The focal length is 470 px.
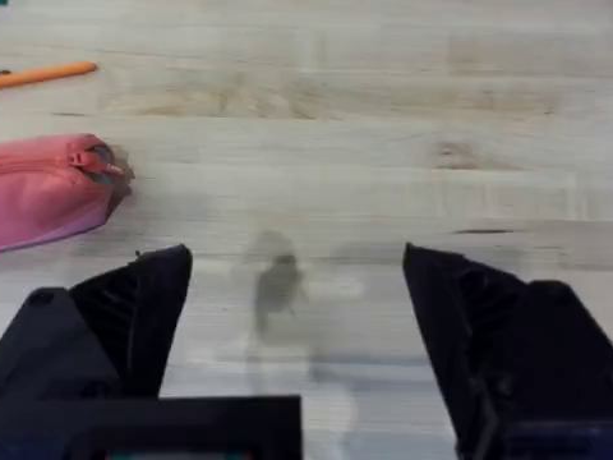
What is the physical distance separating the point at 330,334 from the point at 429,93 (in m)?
0.245

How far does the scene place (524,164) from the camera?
44.1cm

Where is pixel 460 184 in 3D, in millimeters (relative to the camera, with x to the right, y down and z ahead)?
(143, -42, 439)

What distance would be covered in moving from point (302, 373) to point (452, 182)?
22.4 cm

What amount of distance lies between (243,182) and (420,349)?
22.2 cm

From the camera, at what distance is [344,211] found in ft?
1.428

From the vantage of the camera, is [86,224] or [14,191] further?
[86,224]

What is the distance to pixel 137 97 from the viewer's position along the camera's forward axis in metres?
0.446

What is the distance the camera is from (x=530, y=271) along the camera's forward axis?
431mm

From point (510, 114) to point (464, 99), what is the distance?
45 millimetres

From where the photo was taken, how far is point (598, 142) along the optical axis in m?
0.444

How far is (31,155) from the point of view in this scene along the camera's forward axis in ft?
1.179

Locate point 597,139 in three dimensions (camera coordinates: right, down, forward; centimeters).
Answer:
(27.2, -8.5, 44.4)

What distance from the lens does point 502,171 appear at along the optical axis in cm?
44.0

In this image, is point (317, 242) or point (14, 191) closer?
point (14, 191)

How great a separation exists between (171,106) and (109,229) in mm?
131

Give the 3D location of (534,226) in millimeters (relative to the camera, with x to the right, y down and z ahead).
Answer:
(209, -3, 435)

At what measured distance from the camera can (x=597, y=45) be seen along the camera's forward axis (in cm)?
45.5

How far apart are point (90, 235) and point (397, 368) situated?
307 millimetres

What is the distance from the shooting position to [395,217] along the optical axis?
43.5cm
